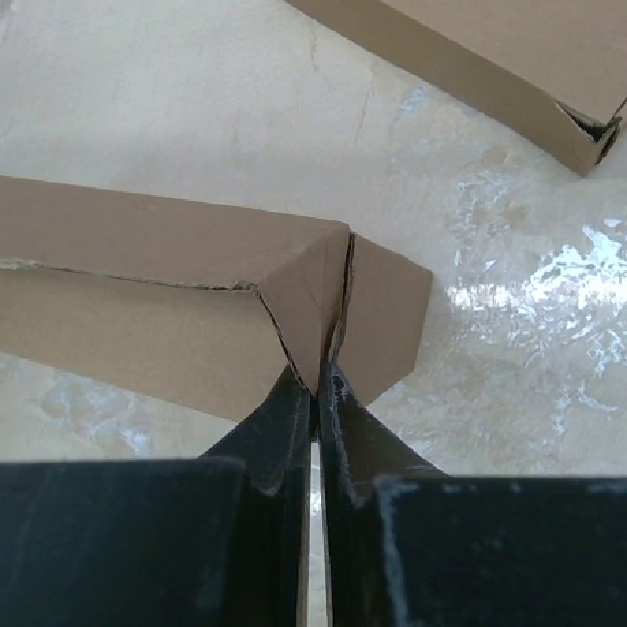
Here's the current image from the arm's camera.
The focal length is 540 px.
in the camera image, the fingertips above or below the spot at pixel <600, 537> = Above.
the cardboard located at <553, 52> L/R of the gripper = Right.
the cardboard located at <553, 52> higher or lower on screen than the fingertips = Higher.
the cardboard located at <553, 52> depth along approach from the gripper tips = 17.1 cm.
